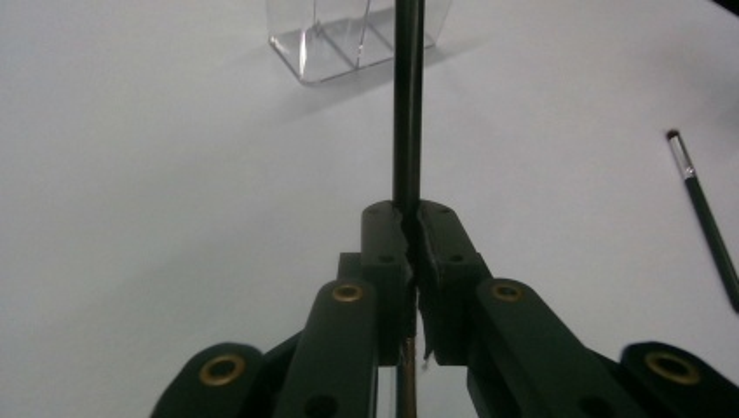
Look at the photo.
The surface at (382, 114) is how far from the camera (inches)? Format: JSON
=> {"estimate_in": 10}
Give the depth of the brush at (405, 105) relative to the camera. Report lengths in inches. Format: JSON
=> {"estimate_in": 3}
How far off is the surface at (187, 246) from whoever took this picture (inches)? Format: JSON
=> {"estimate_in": 7}
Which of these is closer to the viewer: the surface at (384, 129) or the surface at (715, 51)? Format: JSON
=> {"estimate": "surface at (384, 129)"}
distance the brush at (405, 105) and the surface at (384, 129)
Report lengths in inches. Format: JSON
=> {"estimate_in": 7}
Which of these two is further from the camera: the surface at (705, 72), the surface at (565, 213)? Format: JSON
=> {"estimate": "surface at (705, 72)"}
